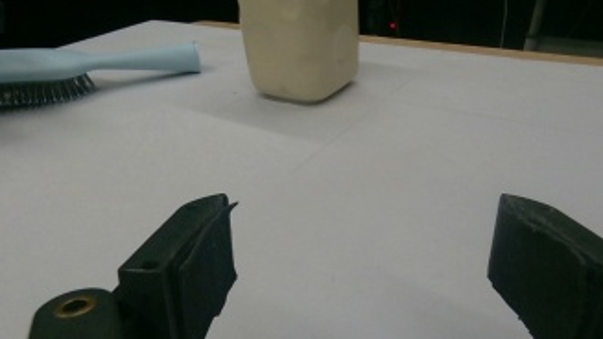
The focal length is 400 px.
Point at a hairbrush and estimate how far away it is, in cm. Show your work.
Location: (58, 70)
Edge pixels: (71, 50), (73, 97)
Size in the image = sqrt((73 - 71)**2 + (97 - 50)**2) = 47 px
True size ~ 4.5 cm
Distance = focal length * true size / size in the image = 400 * 4.5 / 47 = 38.3 cm
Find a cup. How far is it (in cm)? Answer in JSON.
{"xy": [301, 45], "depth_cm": 30.5}
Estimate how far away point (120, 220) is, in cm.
22.8
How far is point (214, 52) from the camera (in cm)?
49.4
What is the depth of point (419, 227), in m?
0.207
